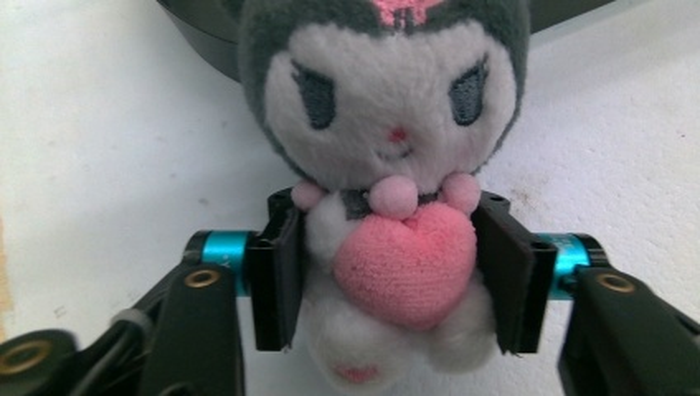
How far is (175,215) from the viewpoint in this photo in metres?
0.125

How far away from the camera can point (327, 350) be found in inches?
2.97

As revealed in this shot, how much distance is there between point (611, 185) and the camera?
0.121 m

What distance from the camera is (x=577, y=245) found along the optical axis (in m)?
0.072

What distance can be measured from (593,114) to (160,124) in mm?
160

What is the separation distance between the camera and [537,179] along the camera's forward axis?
123mm

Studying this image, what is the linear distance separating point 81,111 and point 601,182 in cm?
19.5

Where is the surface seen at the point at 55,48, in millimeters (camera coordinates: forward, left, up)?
(151, 125, 63)

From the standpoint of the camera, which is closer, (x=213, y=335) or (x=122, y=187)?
(x=213, y=335)

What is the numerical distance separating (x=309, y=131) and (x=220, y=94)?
0.306 ft

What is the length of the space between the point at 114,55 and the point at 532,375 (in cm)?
19.5

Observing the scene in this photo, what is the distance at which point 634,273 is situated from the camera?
113mm

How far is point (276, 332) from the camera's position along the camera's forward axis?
0.232 ft

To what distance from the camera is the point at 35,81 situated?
14.7 centimetres

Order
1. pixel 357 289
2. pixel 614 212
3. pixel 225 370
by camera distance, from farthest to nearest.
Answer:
pixel 614 212 → pixel 357 289 → pixel 225 370

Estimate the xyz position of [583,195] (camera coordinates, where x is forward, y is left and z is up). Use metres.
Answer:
(0.120, -0.080, 0.000)

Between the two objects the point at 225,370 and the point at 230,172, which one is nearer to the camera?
the point at 225,370

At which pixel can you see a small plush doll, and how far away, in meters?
(397, 157), 0.064 meters
